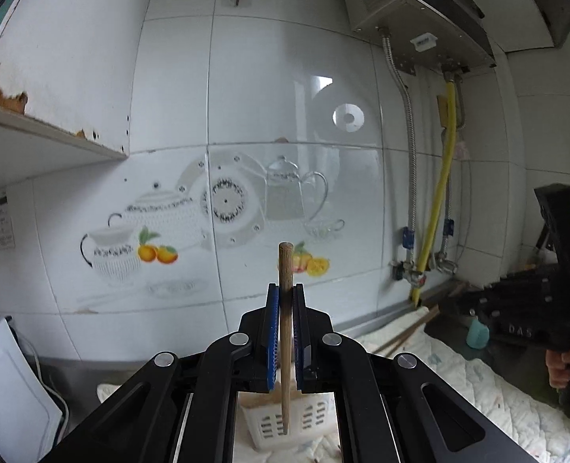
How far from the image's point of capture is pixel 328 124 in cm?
39.3

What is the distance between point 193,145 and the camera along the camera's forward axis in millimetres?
327

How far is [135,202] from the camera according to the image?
0.31 meters

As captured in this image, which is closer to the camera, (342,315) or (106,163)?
(106,163)

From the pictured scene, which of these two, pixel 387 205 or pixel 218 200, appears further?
pixel 387 205

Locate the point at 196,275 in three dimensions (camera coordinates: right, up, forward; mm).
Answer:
(-141, -71, 365)

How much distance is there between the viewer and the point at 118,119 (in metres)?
0.24

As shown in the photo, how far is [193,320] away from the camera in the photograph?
376mm

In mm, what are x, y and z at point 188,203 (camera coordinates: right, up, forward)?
(-144, 42, 341)

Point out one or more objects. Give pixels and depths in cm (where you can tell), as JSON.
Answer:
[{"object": "wall cabinet", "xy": [28, 93]}, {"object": "wooden chopstick", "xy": [286, 353]}, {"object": "white slotted utensil basket", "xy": [273, 428], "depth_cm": 26.7}]

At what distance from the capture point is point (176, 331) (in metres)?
0.37

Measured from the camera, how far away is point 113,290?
31.9 cm

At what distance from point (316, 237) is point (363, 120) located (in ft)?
0.80

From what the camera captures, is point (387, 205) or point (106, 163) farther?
point (387, 205)

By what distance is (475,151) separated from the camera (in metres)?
0.49

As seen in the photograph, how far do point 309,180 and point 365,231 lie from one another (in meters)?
0.16

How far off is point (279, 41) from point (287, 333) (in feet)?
1.45

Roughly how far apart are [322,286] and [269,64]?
0.41 meters
